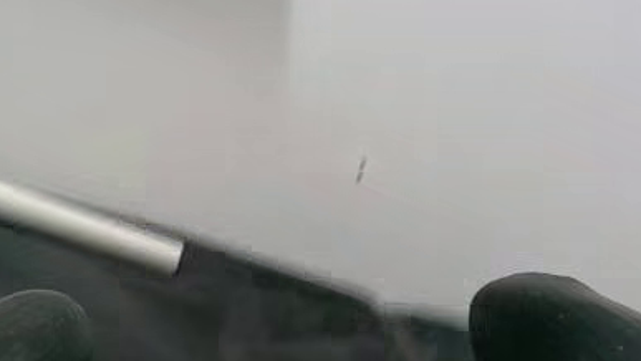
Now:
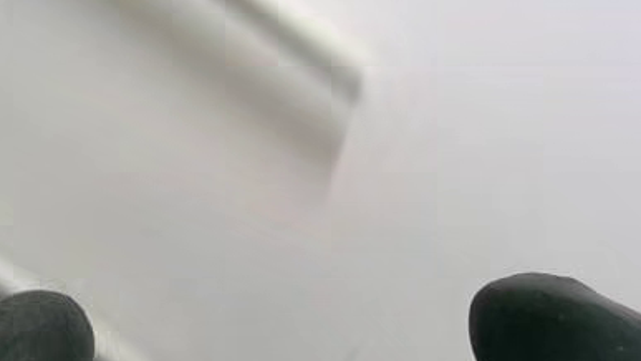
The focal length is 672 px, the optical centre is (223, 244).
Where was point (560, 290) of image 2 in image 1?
on the gripper
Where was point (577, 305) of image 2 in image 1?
on the gripper
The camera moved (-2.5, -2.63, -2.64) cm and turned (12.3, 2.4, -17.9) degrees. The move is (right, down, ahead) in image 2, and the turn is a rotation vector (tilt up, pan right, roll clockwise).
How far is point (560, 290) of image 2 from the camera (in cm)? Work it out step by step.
Same point in image 1: it moves with the camera, so can't triangulate
Estimated depth ≈ 8.8 cm
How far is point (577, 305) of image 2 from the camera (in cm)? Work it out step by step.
Same point in image 1: it moves with the camera, so can't triangulate
Estimated depth ≈ 8.3 cm
